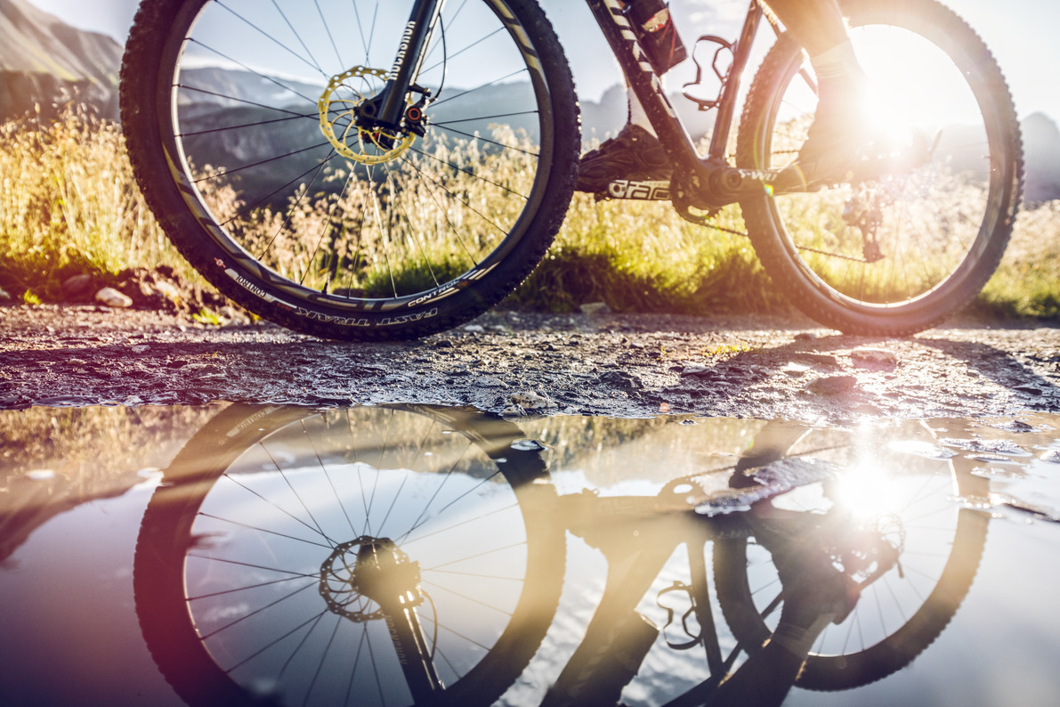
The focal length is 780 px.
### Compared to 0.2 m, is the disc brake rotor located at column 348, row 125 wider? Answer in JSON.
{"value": false}

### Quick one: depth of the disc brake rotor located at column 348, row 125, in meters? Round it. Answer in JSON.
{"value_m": 1.3}

